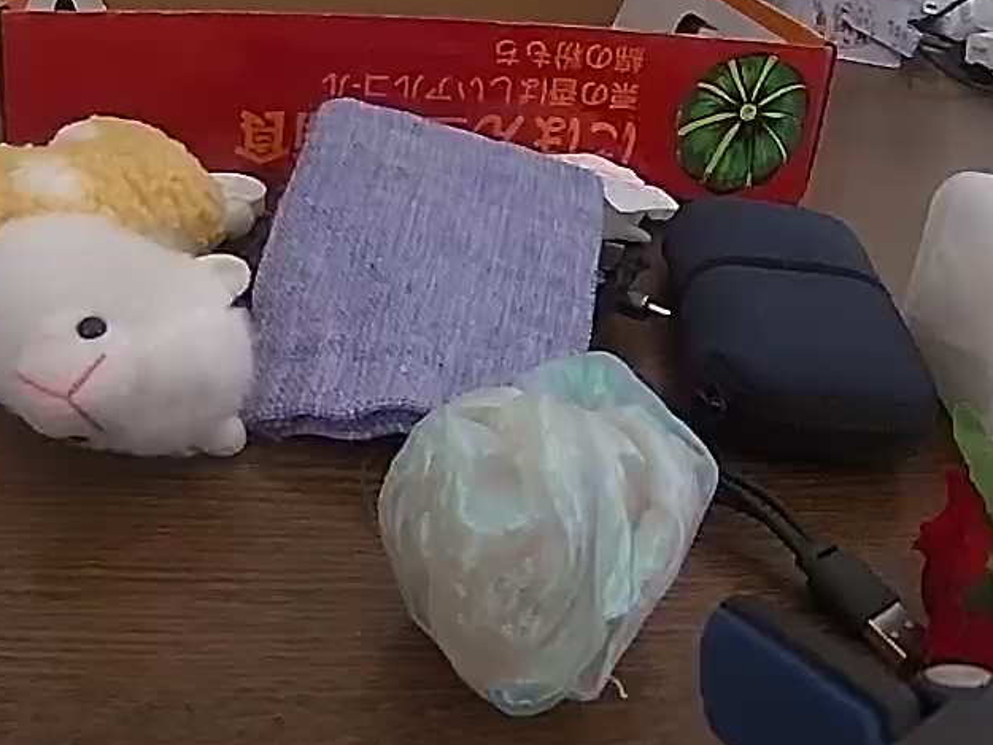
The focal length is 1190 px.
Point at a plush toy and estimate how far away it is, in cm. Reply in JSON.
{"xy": [81, 286], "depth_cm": 27.4}
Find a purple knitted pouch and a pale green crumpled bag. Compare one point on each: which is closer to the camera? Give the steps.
Purple knitted pouch: pixel (425, 269), depth ≈ 32.6 cm
Pale green crumpled bag: pixel (540, 523), depth ≈ 20.6 cm
Depths: 20.6 < 32.6
Closer: pale green crumpled bag
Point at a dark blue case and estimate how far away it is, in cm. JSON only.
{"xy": [795, 324], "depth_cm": 31.5}
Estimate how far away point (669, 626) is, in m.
0.247
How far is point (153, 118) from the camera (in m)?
0.425
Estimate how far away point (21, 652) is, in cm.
23.2
